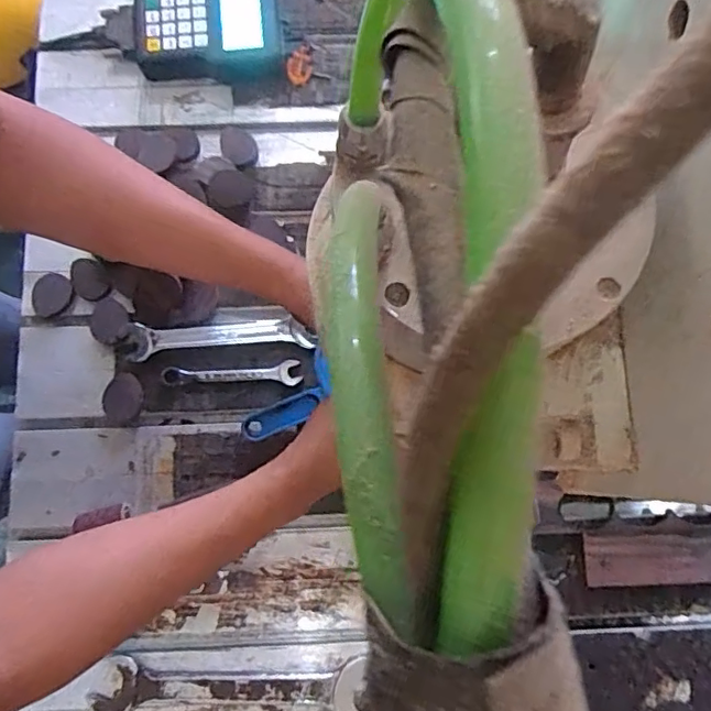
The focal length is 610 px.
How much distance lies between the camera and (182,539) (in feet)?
1.408

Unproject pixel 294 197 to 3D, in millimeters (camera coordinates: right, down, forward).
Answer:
(-62, -161, 625)

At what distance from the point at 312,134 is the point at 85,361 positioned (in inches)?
12.73

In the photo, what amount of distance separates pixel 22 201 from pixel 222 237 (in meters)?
0.134

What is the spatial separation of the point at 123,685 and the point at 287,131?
54.8cm

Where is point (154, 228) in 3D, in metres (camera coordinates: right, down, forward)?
(-0.143, -0.091, 0.437)

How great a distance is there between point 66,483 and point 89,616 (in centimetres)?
20.7

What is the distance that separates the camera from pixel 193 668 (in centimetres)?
54.0

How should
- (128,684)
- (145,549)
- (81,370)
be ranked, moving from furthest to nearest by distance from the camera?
(81,370)
(128,684)
(145,549)

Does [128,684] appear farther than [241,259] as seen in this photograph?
Yes

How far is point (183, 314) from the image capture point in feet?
1.949

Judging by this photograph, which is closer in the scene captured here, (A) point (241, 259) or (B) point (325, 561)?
(A) point (241, 259)

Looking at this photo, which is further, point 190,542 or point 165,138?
point 165,138

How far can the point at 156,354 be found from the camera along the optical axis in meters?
0.583

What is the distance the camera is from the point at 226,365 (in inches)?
23.14

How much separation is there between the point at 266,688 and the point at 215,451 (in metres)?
0.212

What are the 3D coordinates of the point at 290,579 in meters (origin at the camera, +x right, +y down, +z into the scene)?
(-0.060, 0.205, 0.560)

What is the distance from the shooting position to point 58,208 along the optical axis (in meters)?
0.420

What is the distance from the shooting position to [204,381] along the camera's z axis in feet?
1.921

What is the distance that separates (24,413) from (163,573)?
0.267 m

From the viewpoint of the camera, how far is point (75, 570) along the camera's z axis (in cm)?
40.6

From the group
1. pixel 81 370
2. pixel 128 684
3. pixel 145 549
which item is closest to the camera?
pixel 145 549

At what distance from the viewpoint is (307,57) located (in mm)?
639
